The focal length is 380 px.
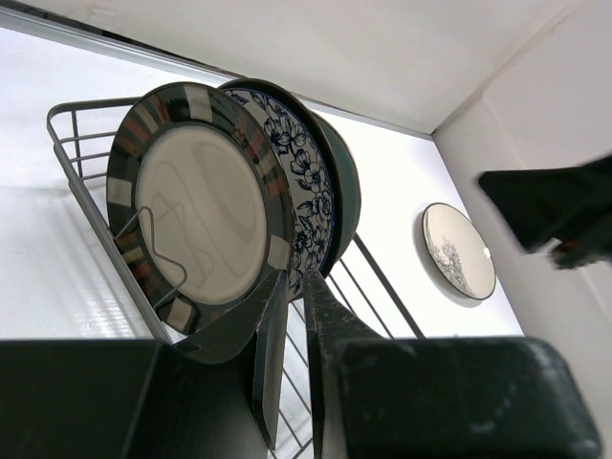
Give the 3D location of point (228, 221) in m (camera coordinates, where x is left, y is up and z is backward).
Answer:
(0.064, 0.011, -0.296)

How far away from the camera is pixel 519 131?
82.2 cm

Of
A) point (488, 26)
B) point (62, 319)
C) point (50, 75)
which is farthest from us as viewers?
point (488, 26)

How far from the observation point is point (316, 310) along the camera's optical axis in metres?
0.098

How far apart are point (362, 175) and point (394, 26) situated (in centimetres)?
26.6

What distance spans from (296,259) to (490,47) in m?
0.741

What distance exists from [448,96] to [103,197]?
78.6 cm

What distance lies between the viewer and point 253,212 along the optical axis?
0.918 ft

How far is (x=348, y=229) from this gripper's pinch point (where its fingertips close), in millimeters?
172

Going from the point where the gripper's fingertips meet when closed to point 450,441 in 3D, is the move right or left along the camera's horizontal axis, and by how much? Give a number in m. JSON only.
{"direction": "right", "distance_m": 0.017}

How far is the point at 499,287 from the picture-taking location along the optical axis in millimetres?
808

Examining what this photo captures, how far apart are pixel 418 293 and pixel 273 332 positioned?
0.569m

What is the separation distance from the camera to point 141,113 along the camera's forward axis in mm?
306

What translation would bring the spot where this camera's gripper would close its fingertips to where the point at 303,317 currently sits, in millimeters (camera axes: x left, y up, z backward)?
(1, -89, -326)

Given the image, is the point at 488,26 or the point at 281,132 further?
the point at 488,26

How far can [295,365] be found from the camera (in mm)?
440

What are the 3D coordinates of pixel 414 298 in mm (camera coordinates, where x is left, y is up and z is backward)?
(-176, -106, -624)

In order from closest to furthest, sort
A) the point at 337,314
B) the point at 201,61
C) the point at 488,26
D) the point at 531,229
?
the point at 337,314, the point at 531,229, the point at 201,61, the point at 488,26

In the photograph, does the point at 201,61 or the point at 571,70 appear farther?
the point at 571,70

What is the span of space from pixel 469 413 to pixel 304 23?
2.208 ft

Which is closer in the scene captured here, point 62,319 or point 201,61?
point 62,319

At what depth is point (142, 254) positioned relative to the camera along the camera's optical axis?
0.360 meters

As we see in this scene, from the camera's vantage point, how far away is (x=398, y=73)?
30.05 inches

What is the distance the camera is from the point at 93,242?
1.246 ft

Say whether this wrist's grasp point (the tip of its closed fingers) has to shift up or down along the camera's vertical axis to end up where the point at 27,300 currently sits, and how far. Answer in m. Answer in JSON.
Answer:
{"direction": "down", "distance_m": 0.042}

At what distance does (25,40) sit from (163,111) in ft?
0.990

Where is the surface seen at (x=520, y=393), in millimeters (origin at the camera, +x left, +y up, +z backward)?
(-18, -13, -31)
